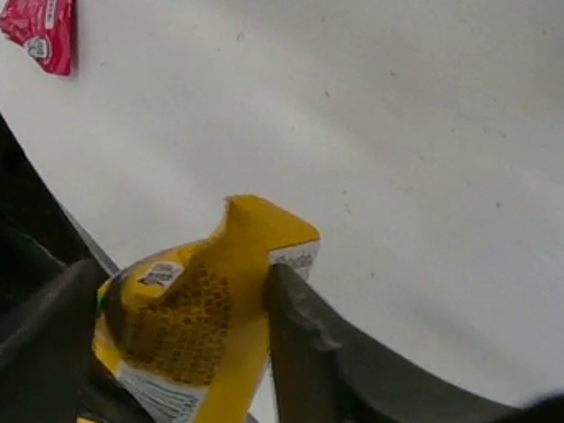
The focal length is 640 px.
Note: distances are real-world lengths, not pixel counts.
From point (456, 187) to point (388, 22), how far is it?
0.077 m

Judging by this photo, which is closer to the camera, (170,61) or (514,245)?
(514,245)

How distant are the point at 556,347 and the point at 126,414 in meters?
0.170

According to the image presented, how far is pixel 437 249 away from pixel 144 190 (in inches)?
8.67

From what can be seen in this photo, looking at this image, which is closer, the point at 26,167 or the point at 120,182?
the point at 26,167

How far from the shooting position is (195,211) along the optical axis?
39.7cm

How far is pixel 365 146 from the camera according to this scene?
0.986 ft

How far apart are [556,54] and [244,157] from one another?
171mm

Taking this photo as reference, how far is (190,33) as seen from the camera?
1.220 ft

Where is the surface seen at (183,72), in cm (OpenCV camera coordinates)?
(-5.9, -8.4, 38.1)

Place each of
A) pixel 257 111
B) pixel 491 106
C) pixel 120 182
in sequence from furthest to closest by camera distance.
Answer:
1. pixel 120 182
2. pixel 257 111
3. pixel 491 106

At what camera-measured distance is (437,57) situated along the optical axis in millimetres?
269

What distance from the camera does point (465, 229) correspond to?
0.274 meters

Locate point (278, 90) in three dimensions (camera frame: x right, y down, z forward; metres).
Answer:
(-0.002, -0.062, 0.332)

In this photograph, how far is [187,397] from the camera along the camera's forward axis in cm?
15.6

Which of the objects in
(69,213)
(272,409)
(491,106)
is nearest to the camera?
(491,106)

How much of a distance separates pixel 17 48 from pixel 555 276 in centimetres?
46.4

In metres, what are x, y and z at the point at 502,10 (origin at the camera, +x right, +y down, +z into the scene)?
(0.082, -0.075, 0.247)

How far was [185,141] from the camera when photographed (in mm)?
391

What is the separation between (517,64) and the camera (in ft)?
0.812

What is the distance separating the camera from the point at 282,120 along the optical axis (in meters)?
0.333

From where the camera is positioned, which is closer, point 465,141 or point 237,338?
point 237,338

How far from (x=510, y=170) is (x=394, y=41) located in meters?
0.074
